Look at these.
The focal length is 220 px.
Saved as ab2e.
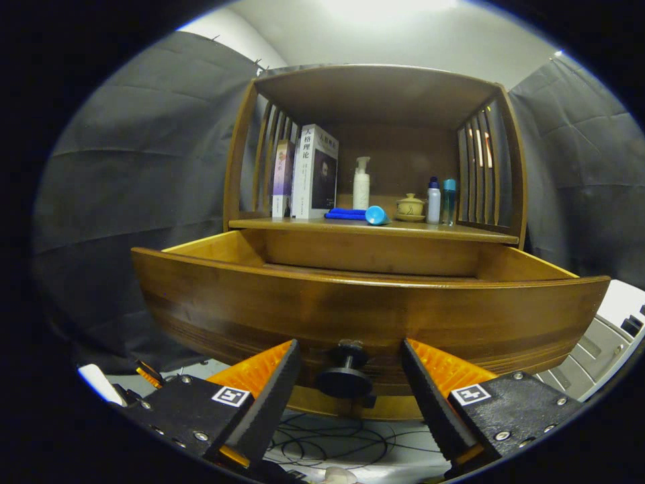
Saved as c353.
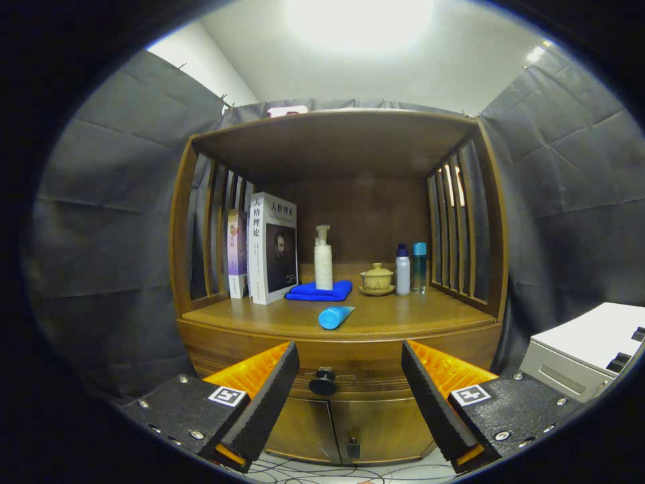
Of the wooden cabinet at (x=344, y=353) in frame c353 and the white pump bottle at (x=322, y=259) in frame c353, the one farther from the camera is the white pump bottle.
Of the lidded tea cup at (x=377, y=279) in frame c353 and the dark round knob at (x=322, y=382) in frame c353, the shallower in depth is the dark round knob.
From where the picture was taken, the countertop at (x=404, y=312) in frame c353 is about 356 mm away.
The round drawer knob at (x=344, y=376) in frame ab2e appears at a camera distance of 109 mm.
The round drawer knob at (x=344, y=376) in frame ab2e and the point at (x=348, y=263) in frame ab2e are 369 mm apart.
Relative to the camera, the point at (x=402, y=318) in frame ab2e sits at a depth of 131 mm.
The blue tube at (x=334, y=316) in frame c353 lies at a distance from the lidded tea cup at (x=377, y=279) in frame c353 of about 230 mm.
